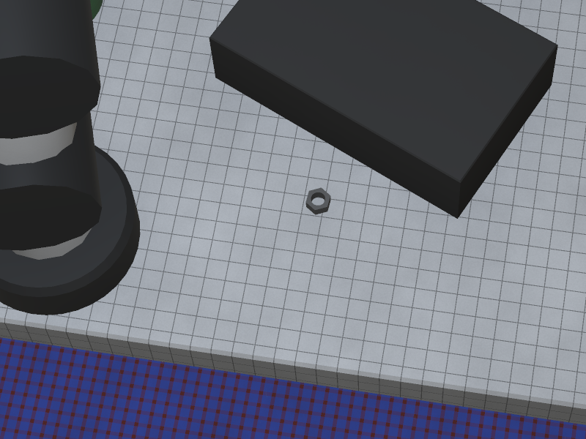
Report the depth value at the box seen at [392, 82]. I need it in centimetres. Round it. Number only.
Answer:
110
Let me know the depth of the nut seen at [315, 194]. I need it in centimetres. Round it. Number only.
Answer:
113
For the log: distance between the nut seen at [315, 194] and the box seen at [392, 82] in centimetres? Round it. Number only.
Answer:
8
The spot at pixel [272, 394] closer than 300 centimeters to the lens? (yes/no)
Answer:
yes
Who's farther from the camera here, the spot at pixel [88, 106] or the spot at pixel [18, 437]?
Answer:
spot at pixel [18, 437]
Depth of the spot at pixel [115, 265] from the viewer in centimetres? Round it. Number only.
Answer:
109
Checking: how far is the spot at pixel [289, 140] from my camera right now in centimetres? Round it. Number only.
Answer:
115
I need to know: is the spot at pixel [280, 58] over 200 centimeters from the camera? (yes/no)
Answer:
no
